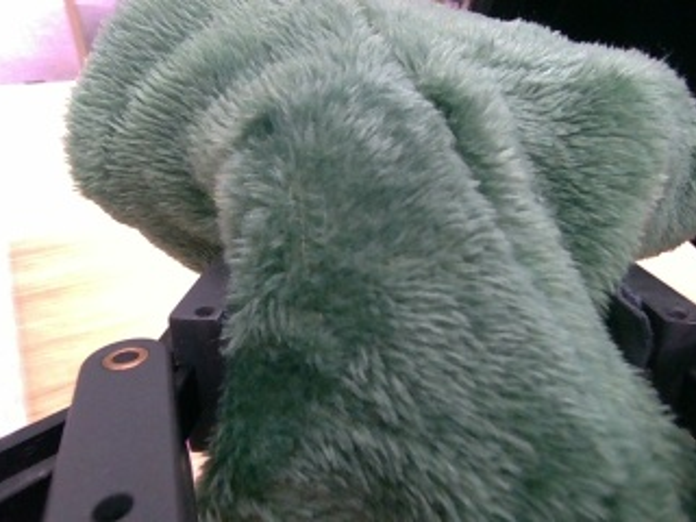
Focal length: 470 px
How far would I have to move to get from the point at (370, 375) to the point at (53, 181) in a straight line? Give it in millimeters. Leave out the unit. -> 313
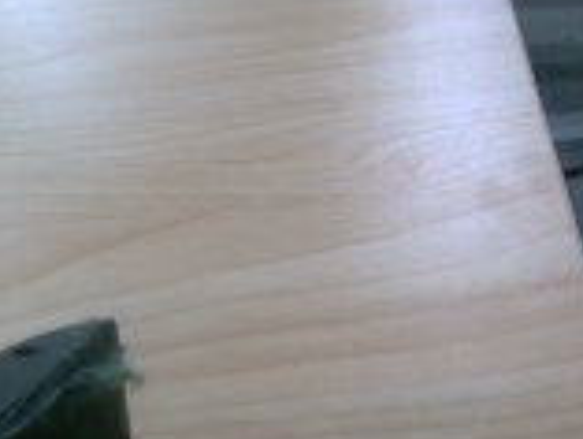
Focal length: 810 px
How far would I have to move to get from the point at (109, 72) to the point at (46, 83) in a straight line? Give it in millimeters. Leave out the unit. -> 20
